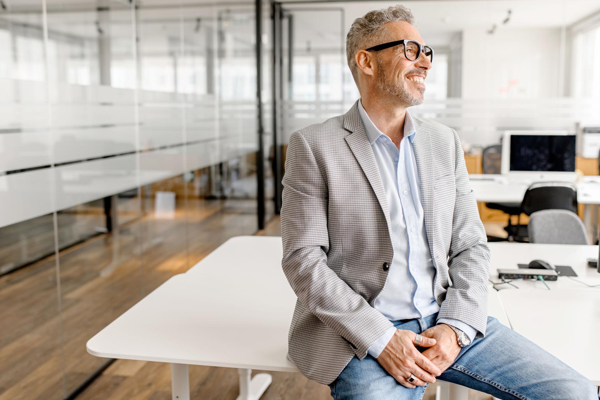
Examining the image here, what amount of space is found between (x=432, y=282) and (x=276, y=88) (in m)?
5.85

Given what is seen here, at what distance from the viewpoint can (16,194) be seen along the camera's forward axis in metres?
2.22

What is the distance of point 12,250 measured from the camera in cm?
223

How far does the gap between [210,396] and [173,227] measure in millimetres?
1631

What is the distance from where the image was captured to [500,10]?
264 inches

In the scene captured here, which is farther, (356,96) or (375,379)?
(356,96)

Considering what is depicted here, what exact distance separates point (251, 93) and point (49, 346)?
163 inches

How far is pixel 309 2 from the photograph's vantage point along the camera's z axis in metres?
7.06

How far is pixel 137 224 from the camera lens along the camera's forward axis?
3363mm

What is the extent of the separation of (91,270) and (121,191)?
52 centimetres

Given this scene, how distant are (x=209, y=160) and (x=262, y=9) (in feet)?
8.30

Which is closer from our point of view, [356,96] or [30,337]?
[30,337]

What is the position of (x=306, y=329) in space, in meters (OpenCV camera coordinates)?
(0.02, 0.36, 1.50)

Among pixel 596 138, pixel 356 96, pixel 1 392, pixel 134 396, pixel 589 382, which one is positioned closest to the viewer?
pixel 589 382

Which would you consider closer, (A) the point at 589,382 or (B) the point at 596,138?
(A) the point at 589,382

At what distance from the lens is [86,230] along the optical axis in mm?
2783

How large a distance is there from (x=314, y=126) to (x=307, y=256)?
1.31 feet

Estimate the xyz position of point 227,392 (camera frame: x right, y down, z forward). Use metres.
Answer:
(-0.36, 0.95, 2.69)

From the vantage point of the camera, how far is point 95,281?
9.55 ft

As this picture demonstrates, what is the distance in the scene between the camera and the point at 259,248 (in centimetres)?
262

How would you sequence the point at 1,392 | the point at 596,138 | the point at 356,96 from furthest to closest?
the point at 356,96
the point at 596,138
the point at 1,392

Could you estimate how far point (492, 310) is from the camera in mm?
1778

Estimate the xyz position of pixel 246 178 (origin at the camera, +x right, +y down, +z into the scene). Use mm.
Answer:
(-605, -248, 6172)
